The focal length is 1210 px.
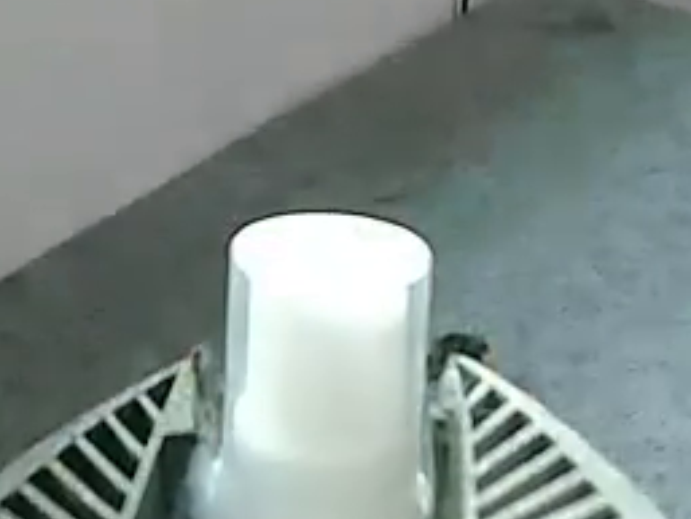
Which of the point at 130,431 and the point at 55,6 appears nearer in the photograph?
the point at 130,431

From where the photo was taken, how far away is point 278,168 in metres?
0.615

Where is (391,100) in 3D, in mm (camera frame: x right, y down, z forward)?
(25, -86, 659)

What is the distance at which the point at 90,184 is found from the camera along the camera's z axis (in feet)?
1.883

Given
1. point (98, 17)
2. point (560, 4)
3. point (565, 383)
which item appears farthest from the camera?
point (560, 4)

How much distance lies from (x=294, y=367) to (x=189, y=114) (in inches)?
19.62

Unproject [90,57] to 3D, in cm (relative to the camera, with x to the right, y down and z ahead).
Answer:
(-11.6, -9.2, 54.3)

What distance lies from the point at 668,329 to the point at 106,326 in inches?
9.25

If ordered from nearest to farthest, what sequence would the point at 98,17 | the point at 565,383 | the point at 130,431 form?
the point at 130,431, the point at 565,383, the point at 98,17

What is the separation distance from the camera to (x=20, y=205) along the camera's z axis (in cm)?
54.9

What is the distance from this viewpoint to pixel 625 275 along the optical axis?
53.3cm

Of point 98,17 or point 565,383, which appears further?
point 98,17

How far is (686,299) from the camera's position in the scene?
20.40 inches

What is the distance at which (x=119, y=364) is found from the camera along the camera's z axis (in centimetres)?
50.5

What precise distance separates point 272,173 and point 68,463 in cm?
49.9

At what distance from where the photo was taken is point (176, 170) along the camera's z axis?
2.010 feet

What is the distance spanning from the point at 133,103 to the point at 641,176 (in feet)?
0.802

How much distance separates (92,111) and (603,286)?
24.3cm

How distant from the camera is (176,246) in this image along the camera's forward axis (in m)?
0.568

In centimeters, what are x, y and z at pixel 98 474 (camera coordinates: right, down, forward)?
(-2.3, 2.0, 11.4)

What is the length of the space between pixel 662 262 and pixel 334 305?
443 mm

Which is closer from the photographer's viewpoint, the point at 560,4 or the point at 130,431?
the point at 130,431

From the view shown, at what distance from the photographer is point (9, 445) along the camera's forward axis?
473 mm
